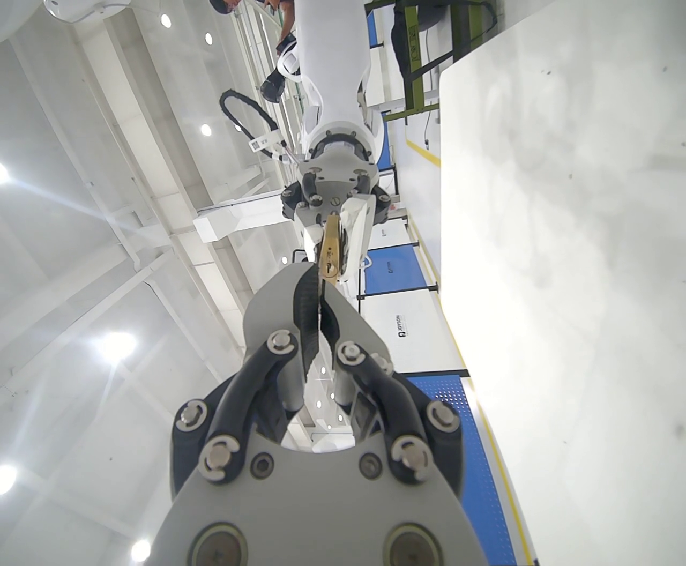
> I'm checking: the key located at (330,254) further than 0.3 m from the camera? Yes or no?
no
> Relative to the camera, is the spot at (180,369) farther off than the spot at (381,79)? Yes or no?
no
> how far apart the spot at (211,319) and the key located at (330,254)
4.04 m
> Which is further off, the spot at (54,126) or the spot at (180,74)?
the spot at (180,74)
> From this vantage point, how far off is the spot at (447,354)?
2.65 m
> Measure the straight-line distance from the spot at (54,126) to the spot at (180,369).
2.84 m
